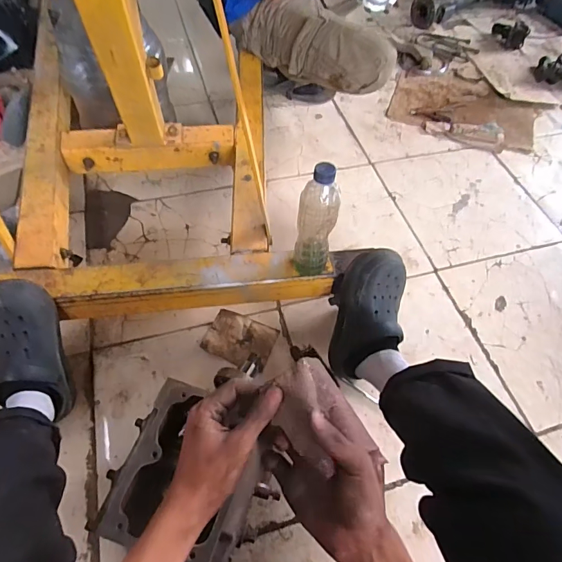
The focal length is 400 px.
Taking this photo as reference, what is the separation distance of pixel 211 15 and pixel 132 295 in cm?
98.5

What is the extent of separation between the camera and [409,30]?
5.522 feet

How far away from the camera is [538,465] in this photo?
390 mm

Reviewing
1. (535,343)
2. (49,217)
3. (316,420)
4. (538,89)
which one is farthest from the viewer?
(538,89)

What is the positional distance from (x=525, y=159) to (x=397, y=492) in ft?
3.506

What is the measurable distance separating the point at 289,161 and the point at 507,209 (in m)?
0.629

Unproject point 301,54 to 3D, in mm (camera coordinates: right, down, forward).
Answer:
(54, -599, 1073)

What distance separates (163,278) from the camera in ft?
2.430

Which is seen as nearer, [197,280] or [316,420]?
[316,420]

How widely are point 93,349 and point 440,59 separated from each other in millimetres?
1554

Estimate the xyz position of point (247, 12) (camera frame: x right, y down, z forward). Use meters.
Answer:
(-0.090, -0.733, 1.106)

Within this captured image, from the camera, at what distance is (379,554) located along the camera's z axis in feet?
1.092

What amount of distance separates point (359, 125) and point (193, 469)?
1.198m

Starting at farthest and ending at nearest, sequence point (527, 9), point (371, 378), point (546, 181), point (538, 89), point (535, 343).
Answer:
point (527, 9), point (538, 89), point (546, 181), point (535, 343), point (371, 378)

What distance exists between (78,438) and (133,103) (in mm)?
649

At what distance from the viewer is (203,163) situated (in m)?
0.996

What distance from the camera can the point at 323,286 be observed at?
2.569ft

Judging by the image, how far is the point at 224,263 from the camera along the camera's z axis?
30.30 inches

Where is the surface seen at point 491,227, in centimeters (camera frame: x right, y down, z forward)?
(56.4, -14.4, 108.4)

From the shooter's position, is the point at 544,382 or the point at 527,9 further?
the point at 527,9

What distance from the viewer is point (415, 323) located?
3.069 ft

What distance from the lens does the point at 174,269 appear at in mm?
754

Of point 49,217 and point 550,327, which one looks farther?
point 550,327
